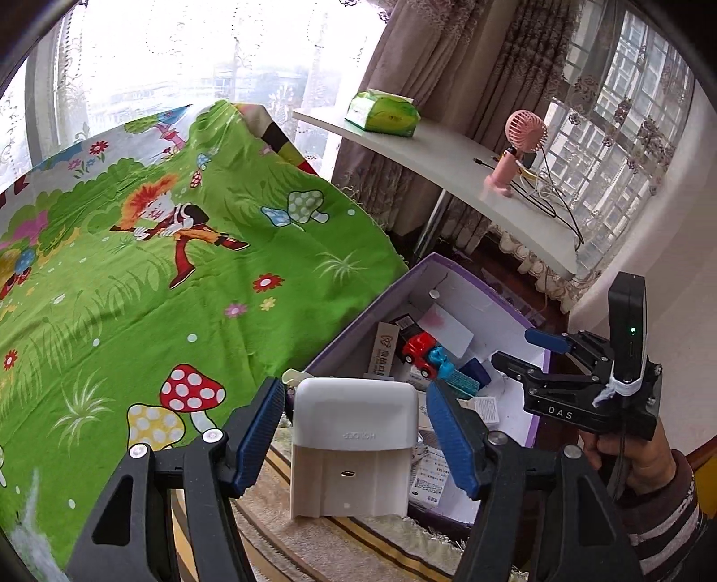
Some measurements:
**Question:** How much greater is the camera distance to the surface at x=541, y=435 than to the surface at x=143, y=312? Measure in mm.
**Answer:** around 664 millimeters

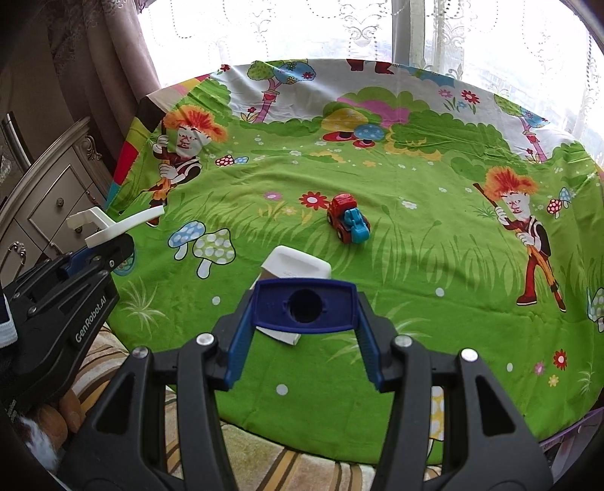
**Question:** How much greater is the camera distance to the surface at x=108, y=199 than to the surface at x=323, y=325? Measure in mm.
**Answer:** around 184 millimeters

